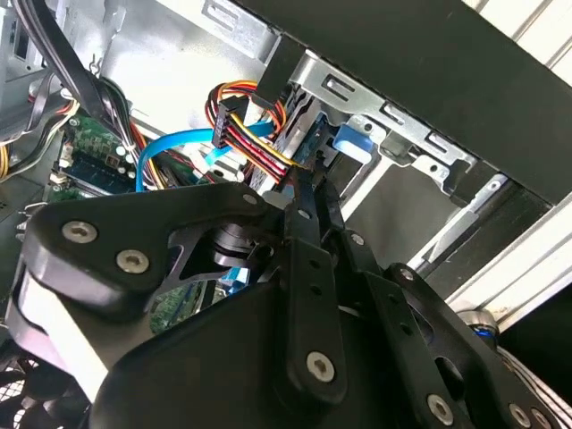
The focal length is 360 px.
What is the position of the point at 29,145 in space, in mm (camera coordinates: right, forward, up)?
(-224, 309, 60)

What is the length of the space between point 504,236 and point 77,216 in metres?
0.161

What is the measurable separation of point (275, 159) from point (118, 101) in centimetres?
13.5

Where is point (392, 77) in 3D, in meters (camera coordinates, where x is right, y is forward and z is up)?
(0.037, 0.120, 0.046)

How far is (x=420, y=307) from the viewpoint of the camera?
10.7cm

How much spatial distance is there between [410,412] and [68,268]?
0.068m

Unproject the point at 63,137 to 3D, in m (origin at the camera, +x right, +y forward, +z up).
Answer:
(-0.188, 0.300, 0.065)

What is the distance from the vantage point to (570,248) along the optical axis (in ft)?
1.230

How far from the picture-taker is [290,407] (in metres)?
0.061

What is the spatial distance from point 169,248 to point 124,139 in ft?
0.592

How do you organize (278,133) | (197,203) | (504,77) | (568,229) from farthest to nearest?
(568,229) > (278,133) > (504,77) > (197,203)

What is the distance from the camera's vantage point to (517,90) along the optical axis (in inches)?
4.81

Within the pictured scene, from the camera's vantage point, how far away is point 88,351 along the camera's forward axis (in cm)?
6.1

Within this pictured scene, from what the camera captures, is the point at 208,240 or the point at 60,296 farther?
the point at 208,240

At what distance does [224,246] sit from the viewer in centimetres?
10.8

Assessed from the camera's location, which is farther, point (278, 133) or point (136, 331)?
point (278, 133)

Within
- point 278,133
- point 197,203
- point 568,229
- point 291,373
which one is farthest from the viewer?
point 568,229

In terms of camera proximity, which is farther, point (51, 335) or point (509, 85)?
point (509, 85)

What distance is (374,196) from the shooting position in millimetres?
291

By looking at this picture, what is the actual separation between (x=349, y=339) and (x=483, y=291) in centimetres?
39.9

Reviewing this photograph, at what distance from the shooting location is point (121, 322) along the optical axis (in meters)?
0.068

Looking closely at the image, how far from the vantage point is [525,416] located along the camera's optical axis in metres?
0.078

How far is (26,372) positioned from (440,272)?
0.372 metres
